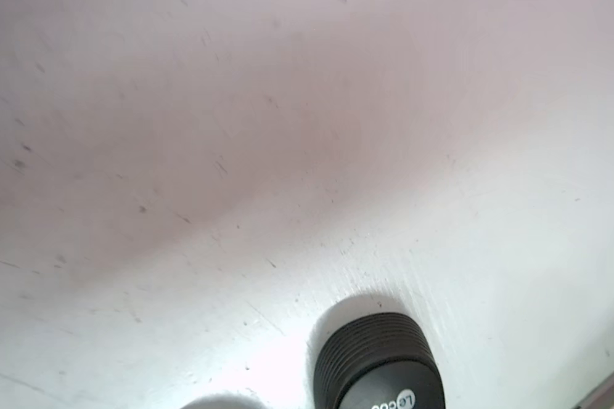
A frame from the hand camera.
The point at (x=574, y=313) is 0.0cm above the work surface.
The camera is 19.1cm above the work surface.
